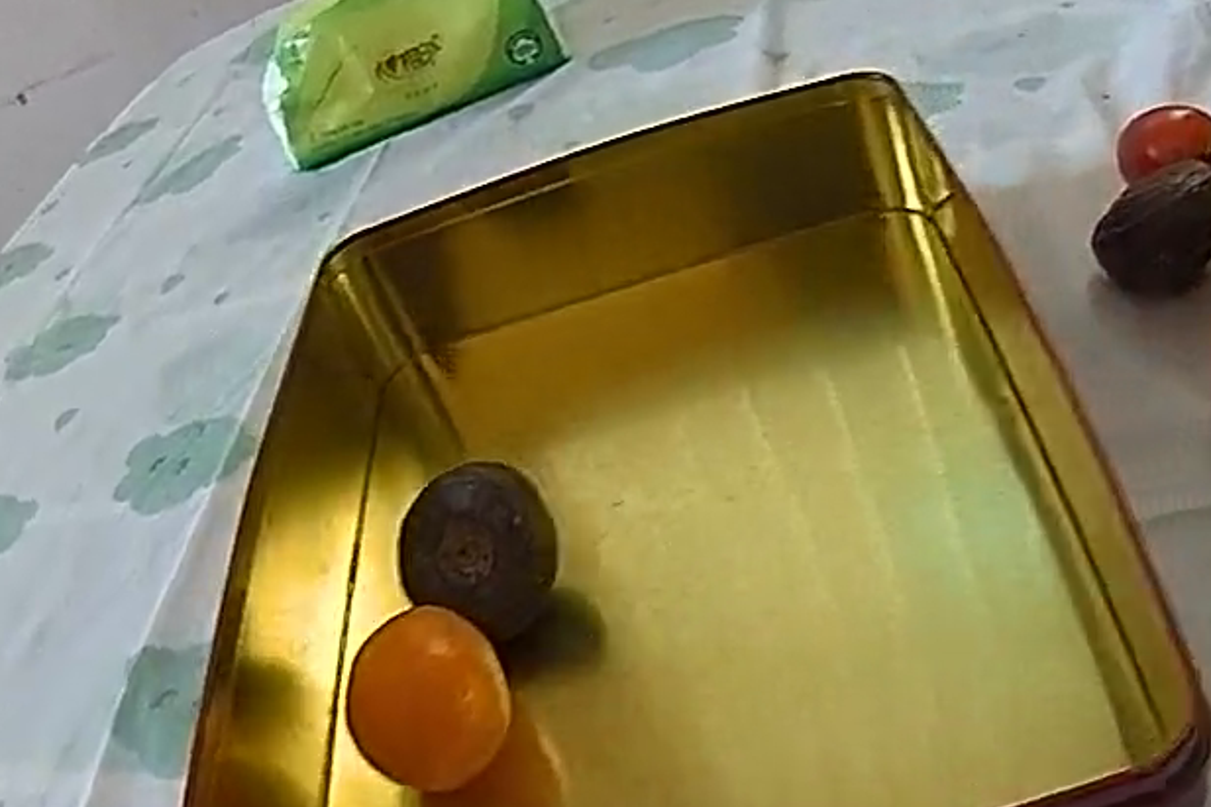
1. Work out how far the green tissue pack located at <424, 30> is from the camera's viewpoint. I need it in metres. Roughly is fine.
0.49 metres.
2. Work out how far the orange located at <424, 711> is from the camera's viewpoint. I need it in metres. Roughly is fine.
0.24 metres.
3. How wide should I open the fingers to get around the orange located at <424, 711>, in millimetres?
36 millimetres.
